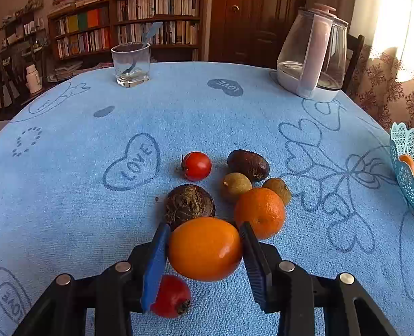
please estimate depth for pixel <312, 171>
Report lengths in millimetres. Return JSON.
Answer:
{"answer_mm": 214}
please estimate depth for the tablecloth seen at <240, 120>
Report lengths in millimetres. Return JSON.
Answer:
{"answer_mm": 272}
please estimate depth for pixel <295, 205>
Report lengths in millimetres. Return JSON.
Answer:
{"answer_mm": 180}
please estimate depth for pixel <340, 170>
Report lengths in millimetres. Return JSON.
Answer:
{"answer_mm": 217}
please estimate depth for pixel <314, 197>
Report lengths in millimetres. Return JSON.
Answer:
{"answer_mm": 187}
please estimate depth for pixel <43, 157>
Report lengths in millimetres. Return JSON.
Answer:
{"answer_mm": 195}
